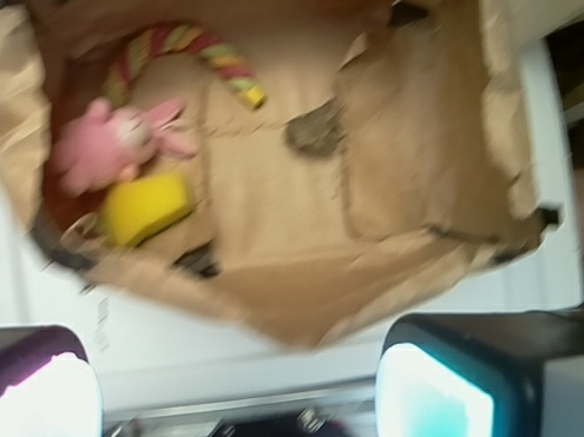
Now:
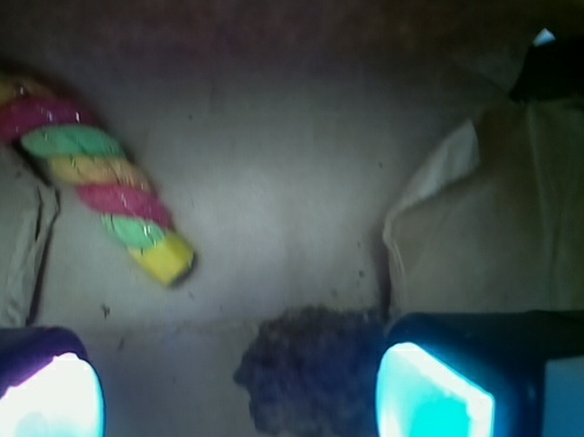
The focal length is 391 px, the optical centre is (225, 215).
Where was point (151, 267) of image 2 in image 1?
[248, 100]
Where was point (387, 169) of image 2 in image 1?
[339, 58]
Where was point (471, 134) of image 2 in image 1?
[364, 37]
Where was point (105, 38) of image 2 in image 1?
[229, 11]
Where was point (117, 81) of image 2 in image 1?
[231, 28]
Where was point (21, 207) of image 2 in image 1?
[195, 81]
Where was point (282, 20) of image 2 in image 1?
[295, 1]
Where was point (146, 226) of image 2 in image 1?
[249, 81]
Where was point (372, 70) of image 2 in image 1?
[331, 18]
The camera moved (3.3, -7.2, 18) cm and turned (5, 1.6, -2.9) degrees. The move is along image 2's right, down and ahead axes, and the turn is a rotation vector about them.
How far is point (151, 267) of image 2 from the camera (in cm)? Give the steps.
Match in image 1: (248, 100)
Lens distortion: small
Corrected for the turn = (248, 100) rotated by (-5, -1.6, 2.9) degrees = (241, 137)
Disparity in y = 137 - 267 = -130 px
Pixels from centre = 137 - 215 = -78 px
Depth = (focal length * move down - pixels from centre * move ahead) / disparity = (391 * (-7.2) - (-78) * 18) / (-130) = (-2815.2 - (-1404)) / (-130) = -1411.2 / (-130) = 10.9 cm
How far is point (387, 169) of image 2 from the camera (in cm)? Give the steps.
Match in image 1: (339, 58)
Lens distortion: small
Corrected for the turn = (339, 58) rotated by (-5, -1.6, 2.9) degrees = (331, 103)
Disparity in y = 103 - 169 = -66 px
Pixels from centre = 103 - 215 = -112 px
Depth = (focal length * move down - pixels from centre * move ahead) / disparity = (391 * (-7.2) - (-112) * 18) / (-66) = (-2815.2 - (-2016)) / (-66) = -799.2 / (-66) = 12.1 cm
